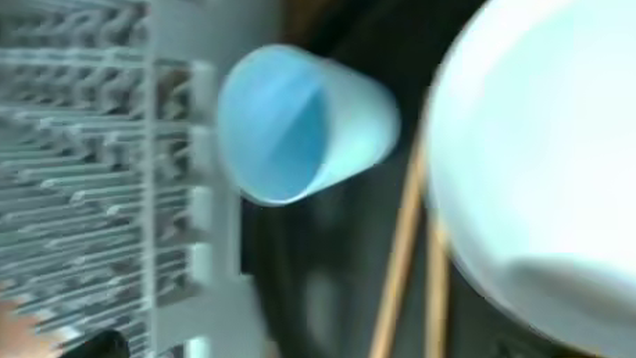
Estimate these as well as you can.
Input: In three-dimensional space, how far apart are the surface at (450, 65) and the surface at (633, 147)?
A. 0.090 m
B. 0.359 m
C. 0.180 m
D. 0.045 m
Output: A
Input: The surface at (450, 65) closer than the surface at (308, 10)?
A. Yes
B. No
Output: A
Input: So how far away from us is the surface at (47, 20) in this picture?
A. 0.156 m
B. 0.271 m
C. 0.822 m
D. 0.472 m
Output: D
Input: How far does the camera sit from the surface at (528, 265)?
A. 0.125 m
B. 0.236 m
Output: B
